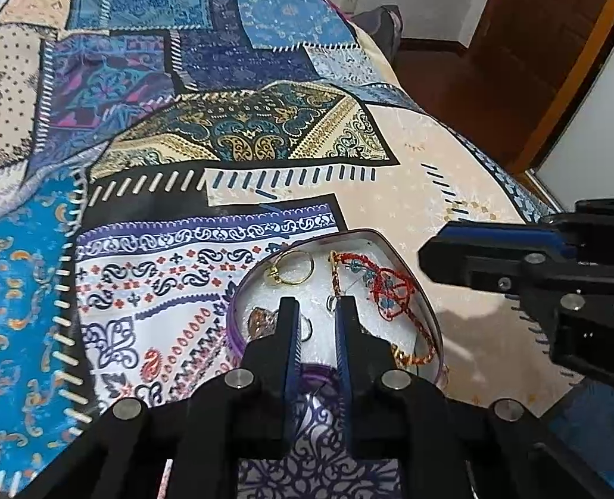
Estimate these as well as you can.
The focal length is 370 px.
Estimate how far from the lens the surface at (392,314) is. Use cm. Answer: Somewhere near 18.2 centimetres.
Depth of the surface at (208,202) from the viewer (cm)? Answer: Around 21.9 centimetres.
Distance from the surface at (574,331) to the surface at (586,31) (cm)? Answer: Approximately 182.6 centimetres.
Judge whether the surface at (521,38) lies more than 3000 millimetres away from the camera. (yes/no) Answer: no
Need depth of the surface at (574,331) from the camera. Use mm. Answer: It's 71 millimetres away.
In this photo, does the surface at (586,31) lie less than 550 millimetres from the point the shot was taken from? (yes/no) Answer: no
